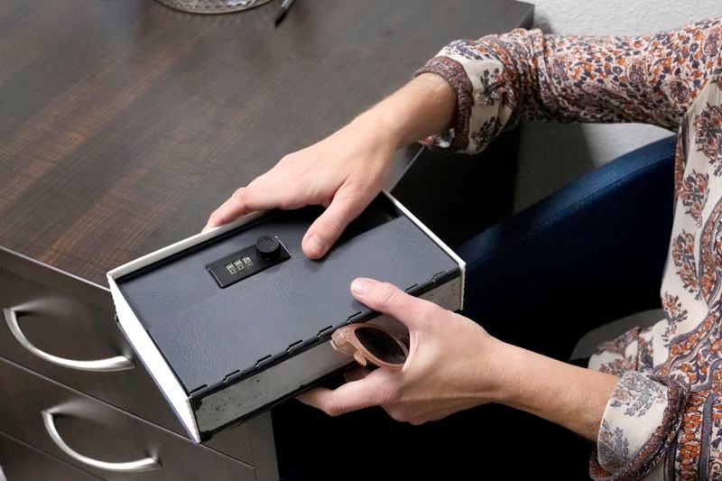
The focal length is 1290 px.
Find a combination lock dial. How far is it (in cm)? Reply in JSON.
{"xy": [248, 261], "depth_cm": 101.7}
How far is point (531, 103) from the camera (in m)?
1.26
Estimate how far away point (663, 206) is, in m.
1.27
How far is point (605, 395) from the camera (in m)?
1.05
